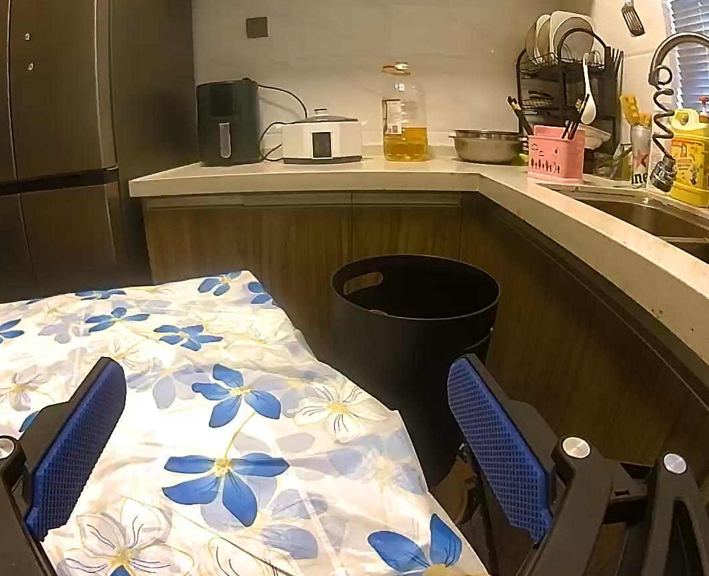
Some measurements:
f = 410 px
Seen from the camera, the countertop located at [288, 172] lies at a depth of 102.3 centimetres.
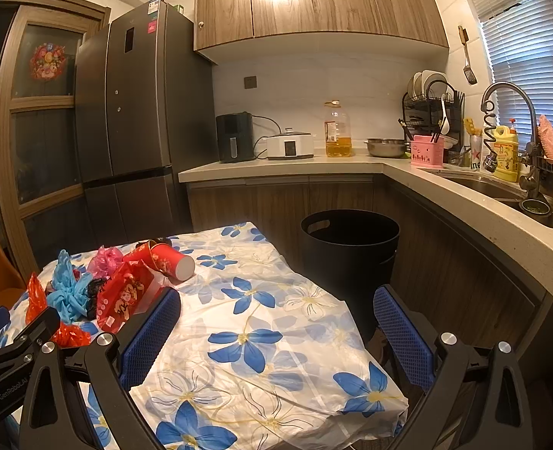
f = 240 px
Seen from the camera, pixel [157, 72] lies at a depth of 82.0 centimetres.
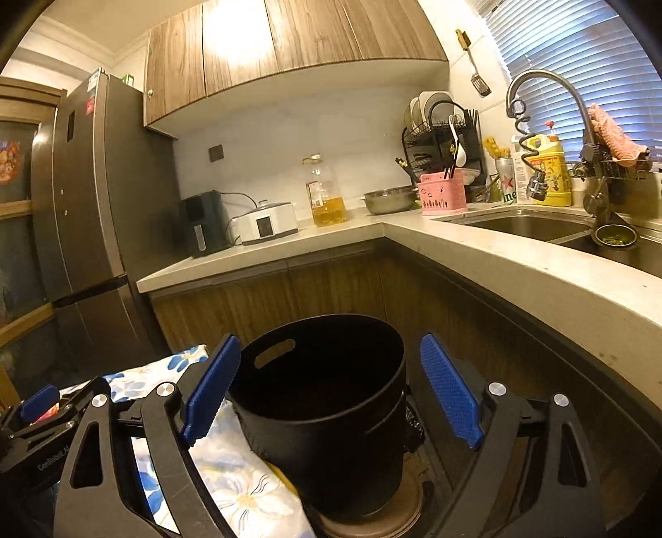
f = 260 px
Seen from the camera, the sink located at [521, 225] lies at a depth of 63.0 centimetres.
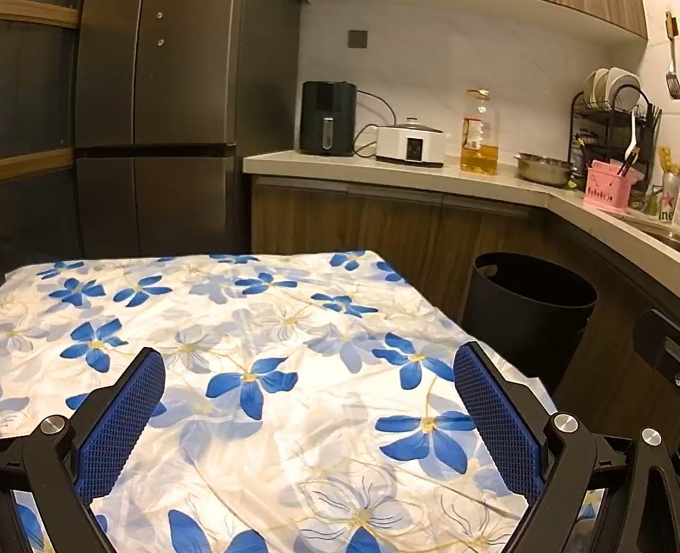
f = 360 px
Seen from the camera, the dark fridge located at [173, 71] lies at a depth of 88.0 centimetres.
